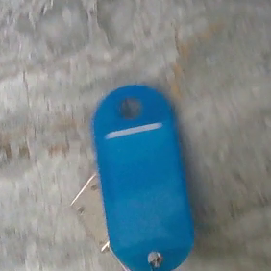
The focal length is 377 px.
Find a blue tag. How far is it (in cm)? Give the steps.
Location: (141, 178)
Endpoints: (99, 187), (183, 173)
Apparent size = √((183 − 99)² + (187 − 173)²) = 85 px
True size ≈ 2.2 cm
Distance = focal length × true size ÷ apparent size = 377 × 2.2 ÷ 85 = 9.8 cm
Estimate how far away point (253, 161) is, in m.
0.092
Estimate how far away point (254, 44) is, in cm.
8.6
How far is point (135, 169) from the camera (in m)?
0.095
